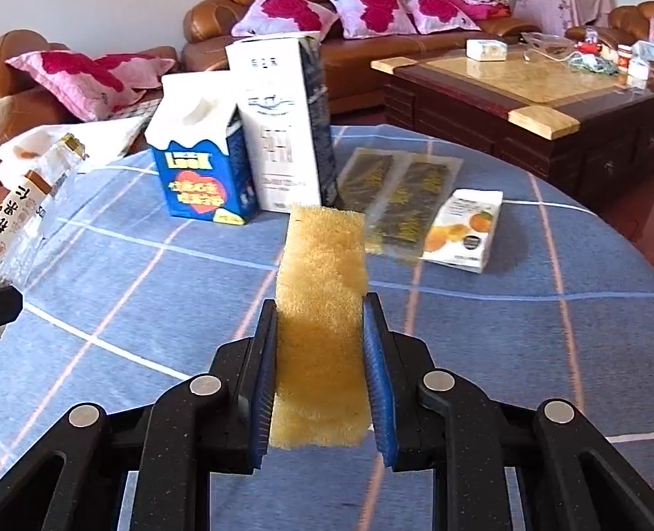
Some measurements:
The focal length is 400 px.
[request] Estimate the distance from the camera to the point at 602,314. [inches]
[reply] 7.5
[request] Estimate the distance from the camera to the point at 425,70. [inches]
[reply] 47.9
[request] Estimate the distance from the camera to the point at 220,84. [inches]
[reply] 10.1
